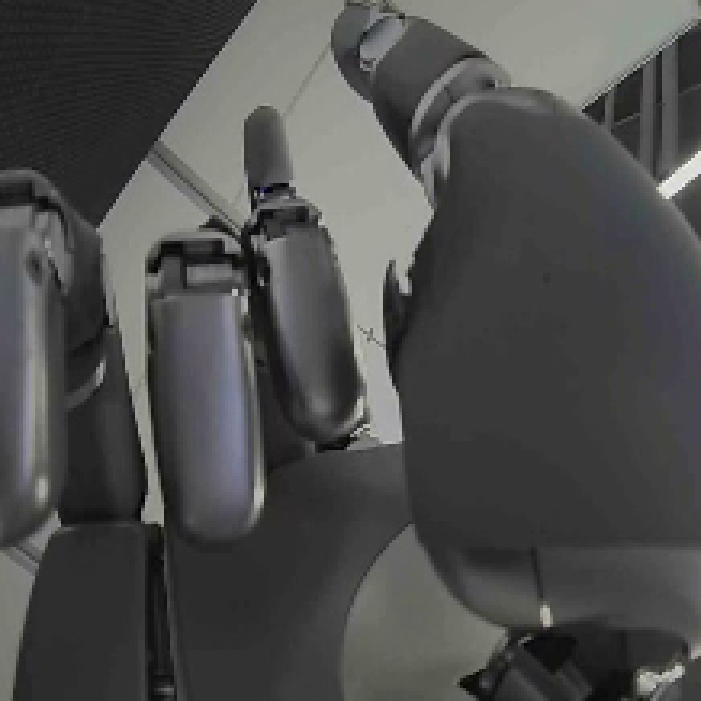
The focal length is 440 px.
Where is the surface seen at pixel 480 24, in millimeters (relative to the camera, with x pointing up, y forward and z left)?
(901, 1288, -460)

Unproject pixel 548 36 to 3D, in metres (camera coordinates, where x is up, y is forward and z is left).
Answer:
(0.845, 1.234, -0.696)

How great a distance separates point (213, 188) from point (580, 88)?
133.7cm

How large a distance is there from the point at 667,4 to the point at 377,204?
3.964ft

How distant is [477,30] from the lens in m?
1.291

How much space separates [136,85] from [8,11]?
35.0 cm

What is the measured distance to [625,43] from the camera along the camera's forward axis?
1157 mm

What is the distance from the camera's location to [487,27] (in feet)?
4.220

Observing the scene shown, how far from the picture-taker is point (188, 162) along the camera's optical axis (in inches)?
51.10

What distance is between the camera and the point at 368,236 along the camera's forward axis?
1.572 m

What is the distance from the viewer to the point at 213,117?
1.291 meters

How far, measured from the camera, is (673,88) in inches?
93.92

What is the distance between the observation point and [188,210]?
1338 millimetres

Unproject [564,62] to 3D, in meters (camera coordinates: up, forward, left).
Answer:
(0.785, 1.268, -0.766)

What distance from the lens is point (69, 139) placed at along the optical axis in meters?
0.384

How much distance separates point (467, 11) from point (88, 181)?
1327 millimetres
